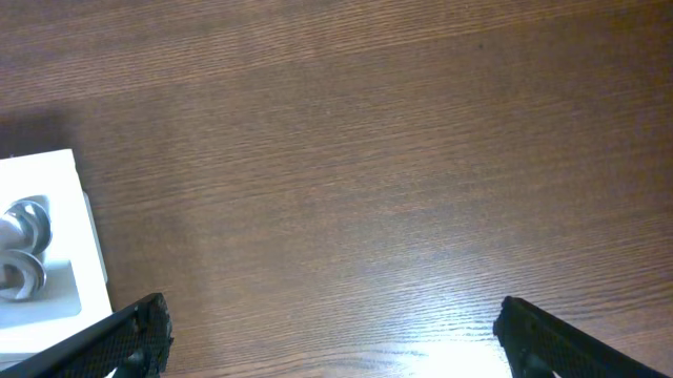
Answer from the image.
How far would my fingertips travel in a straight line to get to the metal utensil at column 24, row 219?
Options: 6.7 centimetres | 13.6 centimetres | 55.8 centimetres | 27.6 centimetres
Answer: 27.6 centimetres
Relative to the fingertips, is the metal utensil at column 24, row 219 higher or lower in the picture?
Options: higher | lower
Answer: higher
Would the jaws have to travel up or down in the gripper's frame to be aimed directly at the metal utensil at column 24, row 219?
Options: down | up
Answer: down
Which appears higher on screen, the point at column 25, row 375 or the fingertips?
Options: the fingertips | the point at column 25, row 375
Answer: the fingertips
